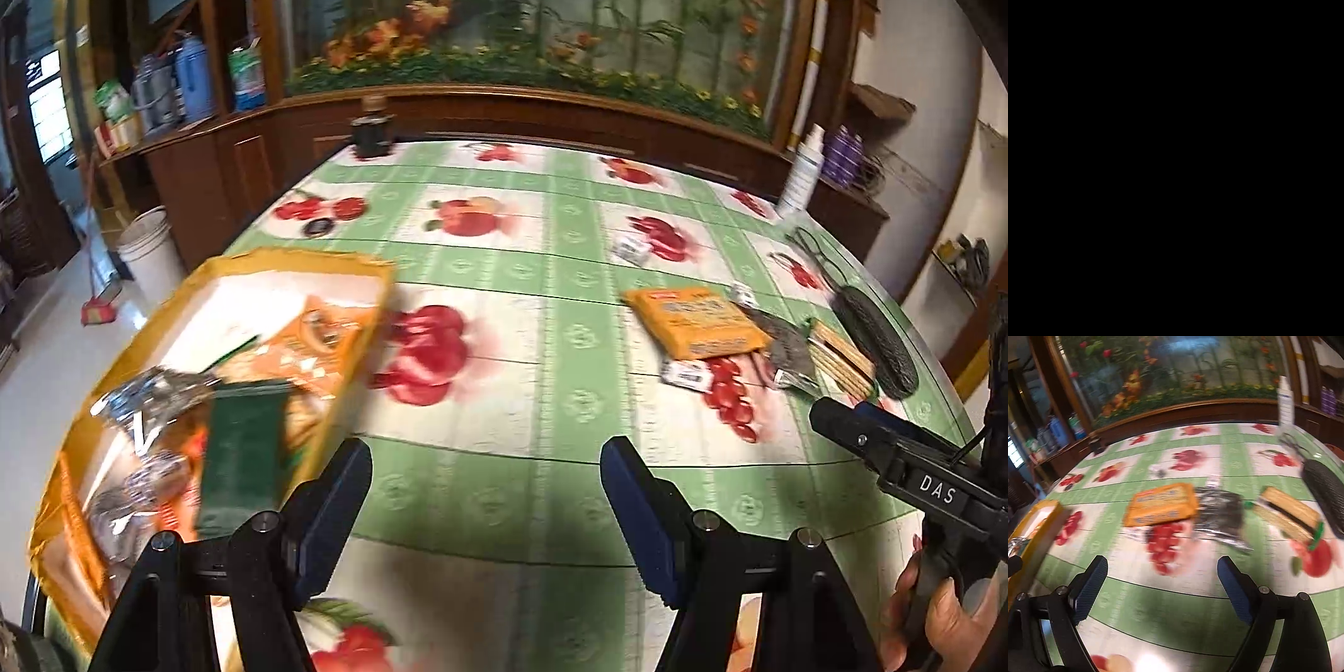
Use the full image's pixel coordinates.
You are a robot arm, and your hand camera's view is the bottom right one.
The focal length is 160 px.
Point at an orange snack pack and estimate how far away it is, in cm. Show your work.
Position in the image: (1161, 504)
Endpoints: (1126, 510), (1197, 498)
Size in the image = sqrt((1197 - 1126)^2 + (510 - 498)^2) = 72 px
Real size ≈ 9.8 cm
Distance = focal length * real size / size in the image = 160 * 9.8 / 72 = 21.8 cm
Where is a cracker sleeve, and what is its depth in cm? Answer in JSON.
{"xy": [1286, 514], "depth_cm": 14.4}
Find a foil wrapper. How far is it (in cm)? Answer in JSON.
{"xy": [1222, 512], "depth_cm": 17.2}
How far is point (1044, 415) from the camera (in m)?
1.362
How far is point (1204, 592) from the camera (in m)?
0.140
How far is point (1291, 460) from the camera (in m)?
0.229
